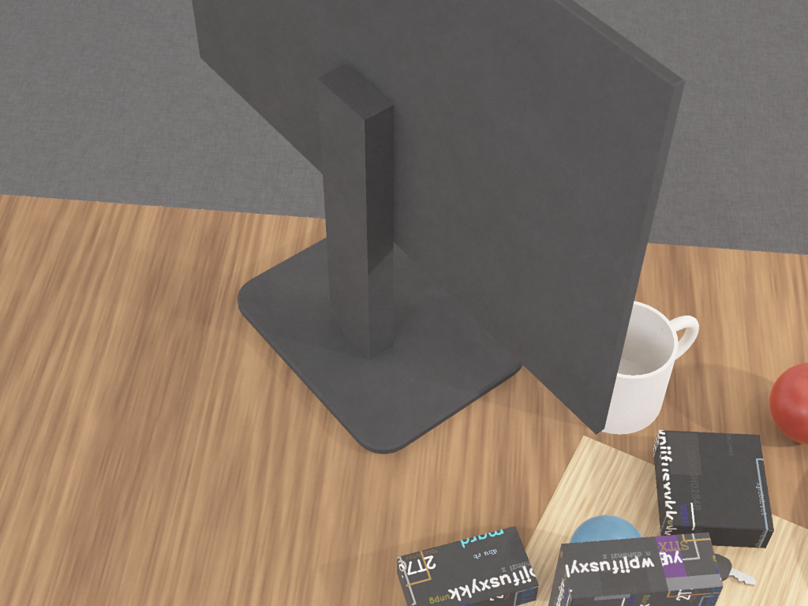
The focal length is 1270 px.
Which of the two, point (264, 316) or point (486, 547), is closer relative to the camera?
point (486, 547)

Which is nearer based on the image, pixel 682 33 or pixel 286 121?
pixel 286 121

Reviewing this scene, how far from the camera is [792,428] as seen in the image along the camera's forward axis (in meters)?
0.998

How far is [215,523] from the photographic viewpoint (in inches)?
38.44

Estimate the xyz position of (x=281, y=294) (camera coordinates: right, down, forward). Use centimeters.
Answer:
(-10.8, -0.7, 111.0)

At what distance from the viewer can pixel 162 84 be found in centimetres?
250.1

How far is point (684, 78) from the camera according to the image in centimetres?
252.5

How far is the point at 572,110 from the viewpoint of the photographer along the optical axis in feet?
2.312

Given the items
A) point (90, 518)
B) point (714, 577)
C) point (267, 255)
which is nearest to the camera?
point (714, 577)

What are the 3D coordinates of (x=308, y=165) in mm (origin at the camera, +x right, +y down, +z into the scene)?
(-179, -257, 2360)

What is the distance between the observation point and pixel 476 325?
42.90 inches

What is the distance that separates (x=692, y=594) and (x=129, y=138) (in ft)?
6.089

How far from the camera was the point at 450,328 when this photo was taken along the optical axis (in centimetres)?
108.7

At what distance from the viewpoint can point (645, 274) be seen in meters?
1.141

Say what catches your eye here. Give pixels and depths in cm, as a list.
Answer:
- monitor (465, 185): 84.4 cm

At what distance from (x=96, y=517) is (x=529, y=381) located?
368 millimetres

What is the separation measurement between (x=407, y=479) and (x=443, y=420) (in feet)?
0.202

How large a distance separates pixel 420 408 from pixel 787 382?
292 millimetres
